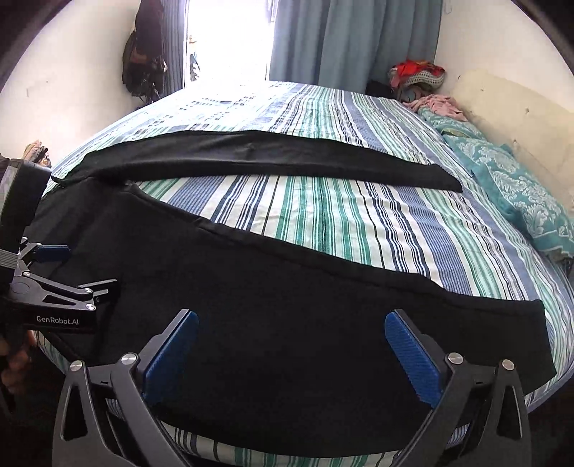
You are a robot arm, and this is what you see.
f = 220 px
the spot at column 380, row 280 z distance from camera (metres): 0.186
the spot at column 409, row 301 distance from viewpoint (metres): 0.171
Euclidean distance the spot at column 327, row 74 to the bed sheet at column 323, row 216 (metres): 2.244
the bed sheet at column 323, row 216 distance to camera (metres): 0.251
